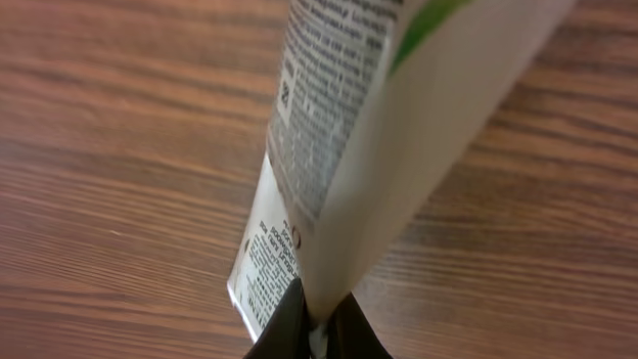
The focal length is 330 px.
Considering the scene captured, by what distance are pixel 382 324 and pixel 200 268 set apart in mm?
97

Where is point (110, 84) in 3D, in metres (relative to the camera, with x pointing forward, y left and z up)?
(0.128, 0.082, 0.037)

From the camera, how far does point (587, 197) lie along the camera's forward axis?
0.116m

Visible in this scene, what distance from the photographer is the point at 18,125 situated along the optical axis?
0.147 m

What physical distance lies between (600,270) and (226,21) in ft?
0.549

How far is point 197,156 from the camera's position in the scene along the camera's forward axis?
0.137 meters

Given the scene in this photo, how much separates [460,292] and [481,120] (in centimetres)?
7.9

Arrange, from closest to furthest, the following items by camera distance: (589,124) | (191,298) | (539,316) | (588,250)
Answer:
(589,124), (588,250), (539,316), (191,298)

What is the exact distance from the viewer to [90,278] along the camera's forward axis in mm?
193

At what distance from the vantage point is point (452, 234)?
133 millimetres

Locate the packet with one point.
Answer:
[403,108]

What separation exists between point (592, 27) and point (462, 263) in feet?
0.303

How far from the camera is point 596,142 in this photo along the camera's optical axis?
10.7 centimetres

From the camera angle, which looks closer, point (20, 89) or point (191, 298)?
point (20, 89)

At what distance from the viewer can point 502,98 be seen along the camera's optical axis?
0.106 meters

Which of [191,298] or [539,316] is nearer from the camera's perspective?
[539,316]

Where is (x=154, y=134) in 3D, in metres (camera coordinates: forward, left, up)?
(0.136, 0.068, 0.019)

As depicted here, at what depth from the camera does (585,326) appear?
14.4 centimetres
